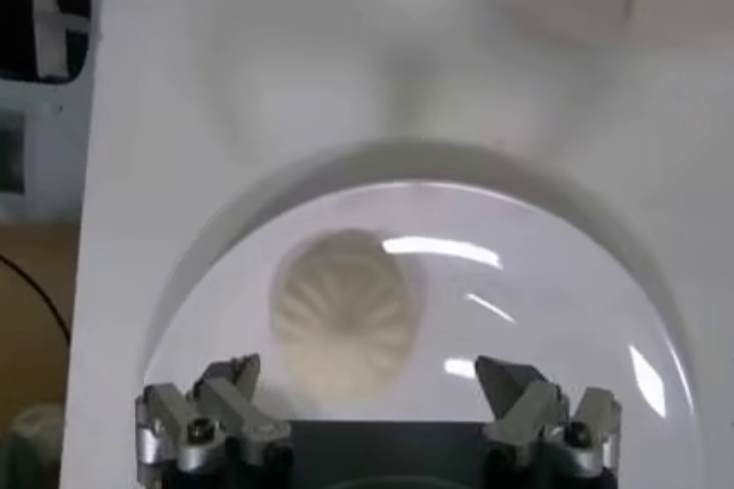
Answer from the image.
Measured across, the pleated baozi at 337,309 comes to 7.6 cm.
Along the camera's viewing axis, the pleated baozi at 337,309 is 28.5 cm out.
